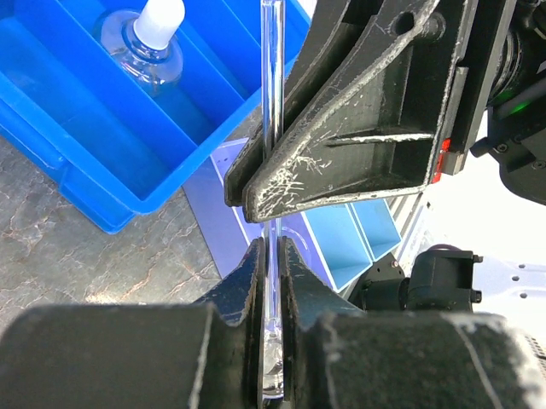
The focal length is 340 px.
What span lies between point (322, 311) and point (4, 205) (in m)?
0.27

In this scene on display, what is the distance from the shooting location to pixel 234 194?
12.5 centimetres

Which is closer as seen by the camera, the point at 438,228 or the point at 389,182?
the point at 389,182

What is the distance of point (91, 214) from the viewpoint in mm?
266

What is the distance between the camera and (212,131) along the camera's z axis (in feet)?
1.21

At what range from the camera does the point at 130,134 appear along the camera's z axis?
1.023 ft

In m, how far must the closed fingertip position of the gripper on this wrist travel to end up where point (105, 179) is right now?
0.13

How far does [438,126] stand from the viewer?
0.13 m

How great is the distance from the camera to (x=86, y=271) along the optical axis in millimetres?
262

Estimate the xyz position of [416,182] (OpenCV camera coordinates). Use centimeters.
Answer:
(5.7, -1.0, 13.8)

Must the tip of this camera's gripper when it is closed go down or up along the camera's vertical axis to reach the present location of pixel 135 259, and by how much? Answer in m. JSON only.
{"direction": "down", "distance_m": 0.028}

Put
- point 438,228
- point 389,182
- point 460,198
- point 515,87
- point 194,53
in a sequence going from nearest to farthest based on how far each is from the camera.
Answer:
point 389,182, point 515,87, point 194,53, point 438,228, point 460,198

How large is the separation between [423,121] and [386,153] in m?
0.02

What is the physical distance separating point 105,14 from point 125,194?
0.17 m

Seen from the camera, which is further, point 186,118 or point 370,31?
point 186,118

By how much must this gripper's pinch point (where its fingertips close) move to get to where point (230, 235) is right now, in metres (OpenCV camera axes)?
(-0.040, 0.008, 0.148)

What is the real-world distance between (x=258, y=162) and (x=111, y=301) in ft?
0.70

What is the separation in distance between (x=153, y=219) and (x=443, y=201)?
0.63 meters

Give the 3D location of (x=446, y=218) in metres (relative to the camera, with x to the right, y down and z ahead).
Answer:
(0.361, 0.027, 0.712)

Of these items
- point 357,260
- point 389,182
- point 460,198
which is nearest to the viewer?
point 389,182

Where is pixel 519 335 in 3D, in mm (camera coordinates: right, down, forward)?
(24, 13, 32)

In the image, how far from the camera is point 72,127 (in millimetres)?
281

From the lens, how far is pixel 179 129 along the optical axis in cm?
28.0

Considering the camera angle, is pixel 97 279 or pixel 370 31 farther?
pixel 97 279

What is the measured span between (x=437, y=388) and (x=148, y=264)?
0.30m

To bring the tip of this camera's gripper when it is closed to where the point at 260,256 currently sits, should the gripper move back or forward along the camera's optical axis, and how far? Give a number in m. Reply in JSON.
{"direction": "back", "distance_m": 0.028}

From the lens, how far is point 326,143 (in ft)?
0.37
